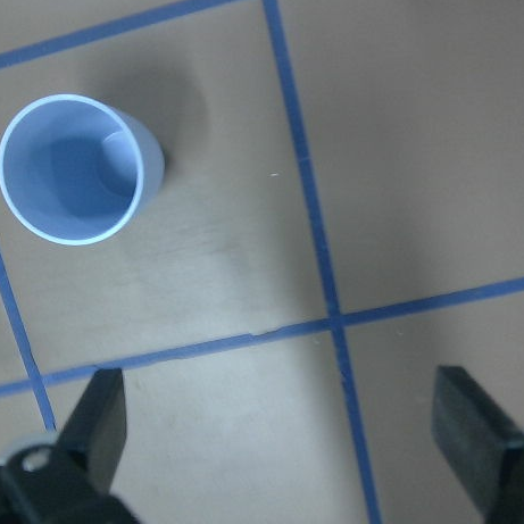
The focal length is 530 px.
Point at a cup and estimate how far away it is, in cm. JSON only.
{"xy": [80, 166], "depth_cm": 36.6}
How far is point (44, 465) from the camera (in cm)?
9.8
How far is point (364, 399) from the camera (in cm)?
40.5
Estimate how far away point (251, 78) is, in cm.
36.4
